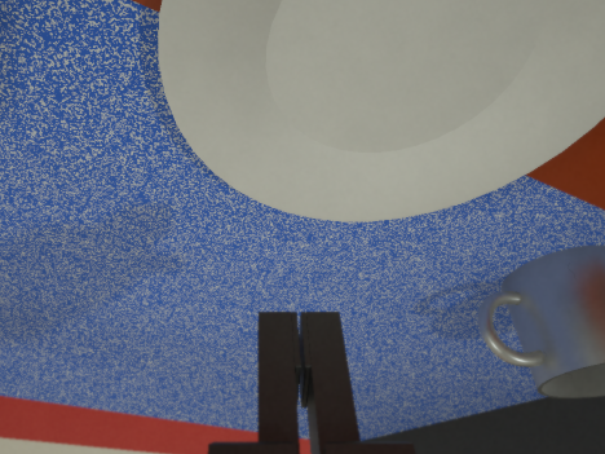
- Report the point-to-point distance between the mug at pixel (583, 324) and the plate at pixel (403, 56). In inches, please. No need to be exact.
- ~9 inches
- Report the point-to-point distance between the spot at (251, 212) and the spot at (42, 61). In inches, please. No need to be exact.
- ~6 inches
- Report the point-to-point distance between the spot at (372, 237) and the spot at (590, 89). In inches, please. No need to be exact.
- ~6 inches
- Report the point-to-point distance between the spot at (569, 227) and the spot at (569, 309). In inches, please. No need to be exact.
- ~2 inches
- Does the mug at pixel (583, 324) or the plate at pixel (403, 56) sit farther from the camera?
- the mug
- please estimate depth for the spot at (244, 18)
In inches, please. No need to be exact.
- ~7 inches
- For this image, determine the depth of the spot at (569, 309). In inches, please. No need to be exact.
- ~13 inches
- How much distance separates the camera from the spot at (42, 61) in inches? No need to be exact.
- ~7 inches
